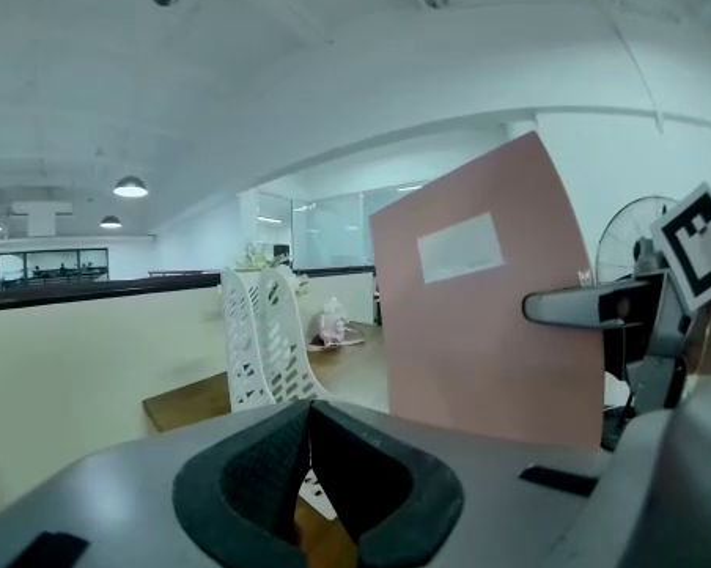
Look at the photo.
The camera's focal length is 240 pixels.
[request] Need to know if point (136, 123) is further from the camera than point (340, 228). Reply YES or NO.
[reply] NO
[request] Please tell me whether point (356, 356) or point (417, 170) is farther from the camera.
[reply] It's point (417, 170).
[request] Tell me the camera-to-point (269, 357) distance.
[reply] Roughly 0.31 metres.
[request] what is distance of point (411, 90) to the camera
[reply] 1.74 metres, roughly.
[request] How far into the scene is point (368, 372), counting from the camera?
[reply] Close to 0.67 metres.
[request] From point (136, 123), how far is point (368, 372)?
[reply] Roughly 4.11 metres.
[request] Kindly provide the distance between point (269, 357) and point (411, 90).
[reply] I'd say 2.35 metres.
